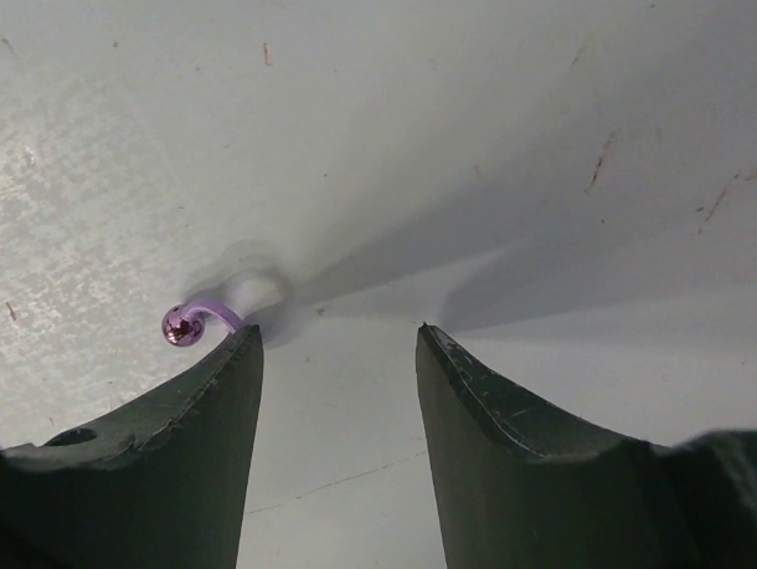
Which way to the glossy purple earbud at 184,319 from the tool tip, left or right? Pretty sure it's left.
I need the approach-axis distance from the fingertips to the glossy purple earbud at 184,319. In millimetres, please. Estimated 12 millimetres.
